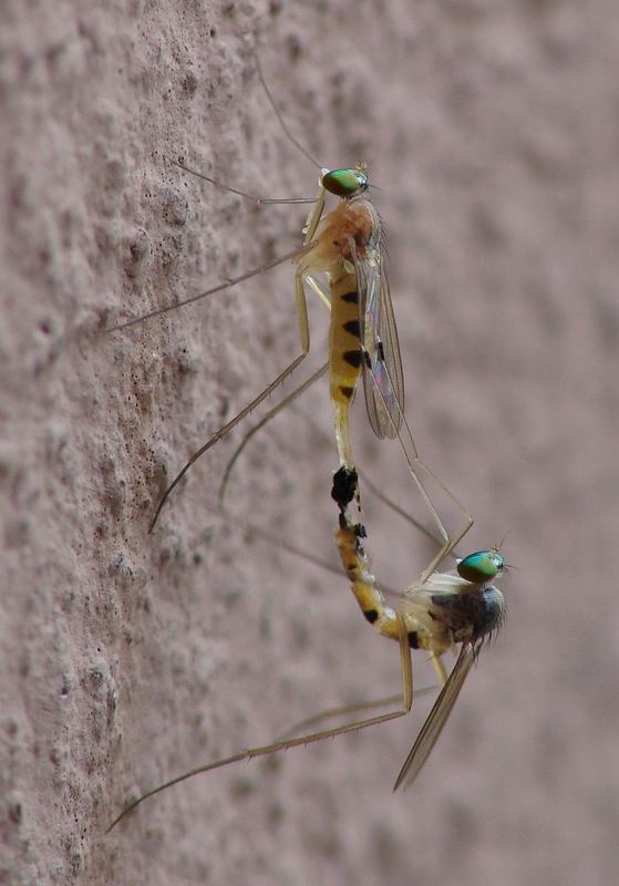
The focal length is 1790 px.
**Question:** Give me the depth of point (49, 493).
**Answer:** 1in

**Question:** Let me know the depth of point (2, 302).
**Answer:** 1in

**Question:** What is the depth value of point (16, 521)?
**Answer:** 1in

